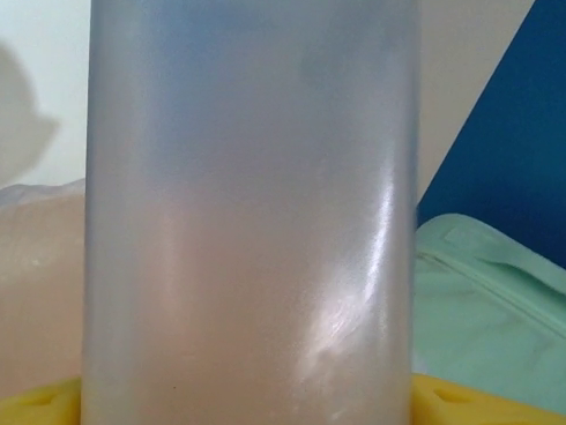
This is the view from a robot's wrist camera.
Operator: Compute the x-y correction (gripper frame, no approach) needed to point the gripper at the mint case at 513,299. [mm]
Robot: 232 mm right, 148 mm down.
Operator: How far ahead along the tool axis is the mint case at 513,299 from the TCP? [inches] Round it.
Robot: 10 in.
